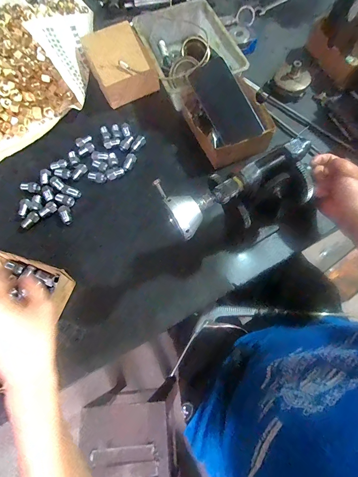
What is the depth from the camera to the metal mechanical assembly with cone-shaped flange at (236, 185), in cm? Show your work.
Edge pixels: (158, 191), (311, 145)
Actual size across the line of sight: about 20.2 cm
Apparent size = sqrt((311 - 158)^2 + (191 - 145)^2) = 160 px
Focal length: about 270 px
Distance = focal length * actual size / apparent size = 270 * 20.2 / 160 = 34.1 cm
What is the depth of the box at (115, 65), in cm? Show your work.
Edge pixels: (104, 27), (137, 100)
Actual size across the line of sight: about 17.2 cm
Apparent size = sqrt((137 - 104)^2 + (100 - 27)^2) = 80 px
Distance = focal length * actual size / apparent size = 270 * 17.2 / 80 = 58.0 cm
